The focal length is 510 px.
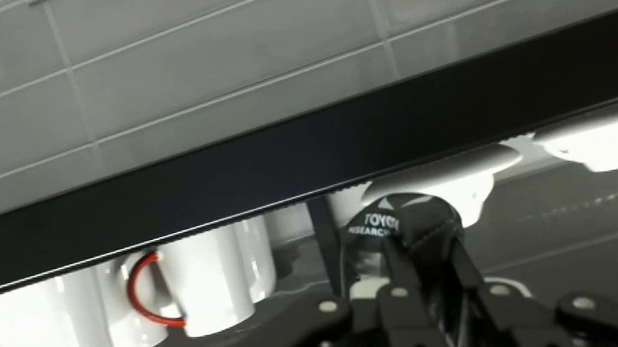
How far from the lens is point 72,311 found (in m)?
0.463

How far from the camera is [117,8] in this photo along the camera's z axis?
0.664 metres

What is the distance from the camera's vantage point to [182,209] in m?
0.317

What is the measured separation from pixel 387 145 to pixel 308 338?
20.2cm

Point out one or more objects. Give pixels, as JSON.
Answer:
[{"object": "black lid", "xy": [401, 218]}]

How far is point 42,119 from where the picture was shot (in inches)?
27.22

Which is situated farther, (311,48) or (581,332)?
(311,48)

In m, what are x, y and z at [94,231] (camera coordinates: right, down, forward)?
(-0.136, 0.037, 0.327)

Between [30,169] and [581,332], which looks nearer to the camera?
[581,332]

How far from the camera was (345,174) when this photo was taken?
11.81 inches

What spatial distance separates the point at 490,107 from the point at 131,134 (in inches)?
20.07

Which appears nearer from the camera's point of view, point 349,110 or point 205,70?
point 349,110

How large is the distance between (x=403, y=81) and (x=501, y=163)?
9.0 centimetres

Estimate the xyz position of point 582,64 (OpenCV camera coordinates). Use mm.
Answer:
(149, -60, 275)

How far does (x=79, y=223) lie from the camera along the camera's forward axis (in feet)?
1.076

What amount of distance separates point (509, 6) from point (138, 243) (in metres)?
0.488

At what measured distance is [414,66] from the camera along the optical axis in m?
0.609

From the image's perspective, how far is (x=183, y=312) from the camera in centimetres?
50.1
